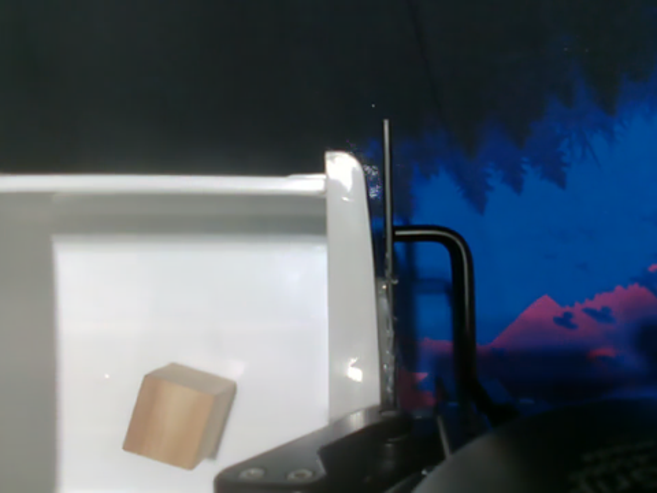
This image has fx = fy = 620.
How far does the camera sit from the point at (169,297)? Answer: Around 29.0 cm
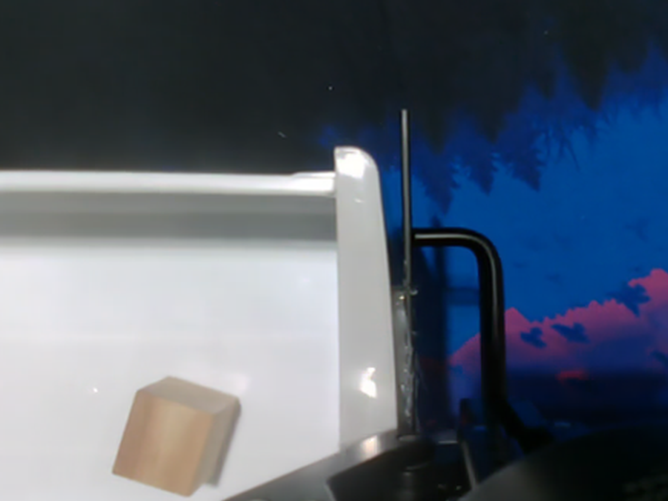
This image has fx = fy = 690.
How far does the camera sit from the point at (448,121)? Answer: Around 36.1 cm
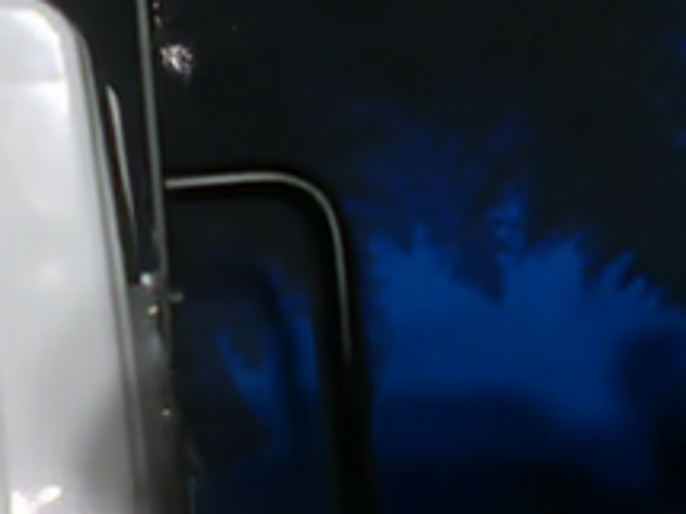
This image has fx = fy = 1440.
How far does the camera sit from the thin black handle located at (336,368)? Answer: Around 37.4 cm
